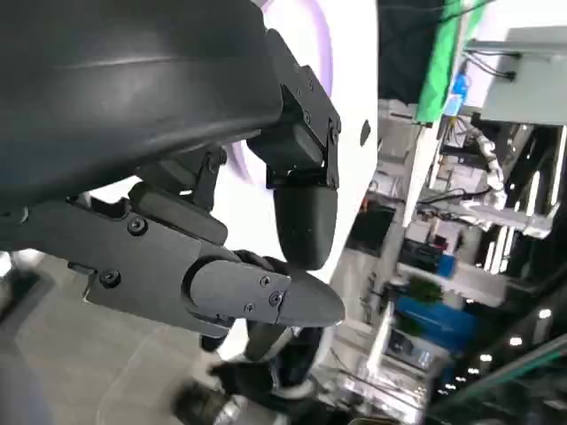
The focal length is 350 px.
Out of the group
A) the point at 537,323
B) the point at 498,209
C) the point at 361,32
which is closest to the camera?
the point at 361,32

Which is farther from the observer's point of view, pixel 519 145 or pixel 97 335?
pixel 519 145

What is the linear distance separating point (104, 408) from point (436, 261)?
4707 mm

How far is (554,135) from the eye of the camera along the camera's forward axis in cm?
459.3

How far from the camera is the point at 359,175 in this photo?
2.481 feet

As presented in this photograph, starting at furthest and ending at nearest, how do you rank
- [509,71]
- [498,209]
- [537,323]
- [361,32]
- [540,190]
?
[540,190]
[537,323]
[498,209]
[509,71]
[361,32]

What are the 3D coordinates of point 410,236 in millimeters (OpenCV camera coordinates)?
(1835, 348, 5239)

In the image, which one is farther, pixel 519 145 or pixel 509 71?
pixel 519 145

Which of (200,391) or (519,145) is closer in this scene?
(200,391)

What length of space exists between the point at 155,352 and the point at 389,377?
14.900 ft

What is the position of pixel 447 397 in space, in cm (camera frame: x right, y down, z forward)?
(220.0, 254.3, 476.4)

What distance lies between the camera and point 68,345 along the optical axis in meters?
1.050

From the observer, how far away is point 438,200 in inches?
93.72

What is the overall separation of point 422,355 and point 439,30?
16.947ft

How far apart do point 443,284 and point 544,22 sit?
389.2cm

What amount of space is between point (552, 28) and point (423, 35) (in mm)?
918

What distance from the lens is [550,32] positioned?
132.6cm

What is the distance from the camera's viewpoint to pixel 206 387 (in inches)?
68.49

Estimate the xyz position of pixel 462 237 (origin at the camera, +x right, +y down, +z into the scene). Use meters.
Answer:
(2.532, 0.349, 5.040)

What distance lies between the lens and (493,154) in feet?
6.716

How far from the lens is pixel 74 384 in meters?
1.111

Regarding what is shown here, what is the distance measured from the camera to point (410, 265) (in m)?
5.169

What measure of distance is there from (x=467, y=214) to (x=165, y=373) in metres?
2.021
